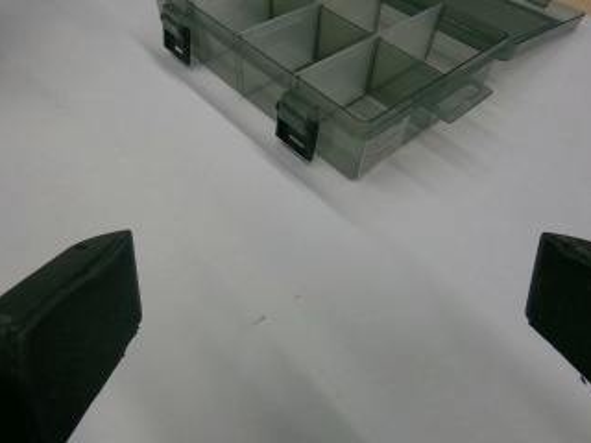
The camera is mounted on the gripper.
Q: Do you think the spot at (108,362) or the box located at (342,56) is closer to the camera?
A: The spot at (108,362)
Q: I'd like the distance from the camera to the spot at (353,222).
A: Roughly 7.8 in
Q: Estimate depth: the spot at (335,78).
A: Roughly 8.8 in
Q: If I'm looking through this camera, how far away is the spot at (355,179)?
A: Roughly 8.5 in
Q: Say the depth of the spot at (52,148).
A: Roughly 8.7 in
